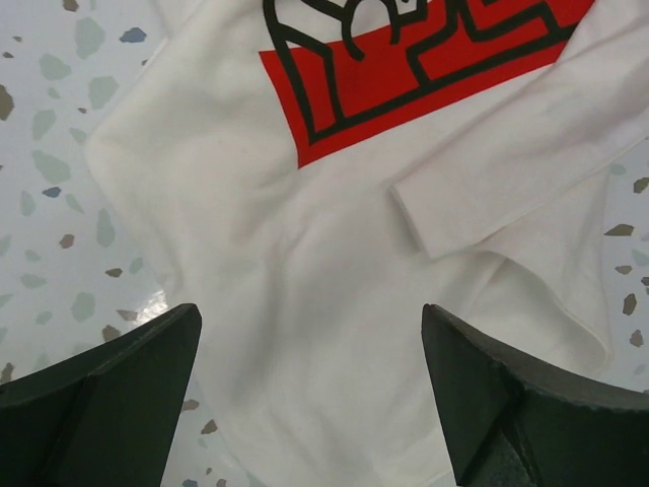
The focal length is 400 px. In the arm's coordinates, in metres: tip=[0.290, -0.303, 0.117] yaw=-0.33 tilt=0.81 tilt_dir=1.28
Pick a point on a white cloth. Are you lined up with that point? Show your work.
White cloth: pixel (464, 208)
Going straight down, the gripper lands at: (322, 279)
Error right in the picture: about 0.088 m
Error up in the picture: about 0.045 m
Picture right, in the arm's axes = (cos(yaw), sin(yaw)) = (cos(-0.33), sin(-0.33)) = (0.946, -0.324)
Picture up, in the arm's axes = (-sin(yaw), cos(yaw)) = (0.324, 0.946)
Move = error right * picture right + error up * picture up = 0.088 * (0.946, -0.324) + 0.045 * (0.324, 0.946) = (0.098, 0.014) m
New position = tip + move = (0.290, -0.303) + (0.098, 0.014) = (0.388, -0.289) m
Distance to move = sqrt(0.098^2 + 0.014^2) = 0.099 m
Lined up (within 0.02 m)? 0.099 >= 0.02, so no
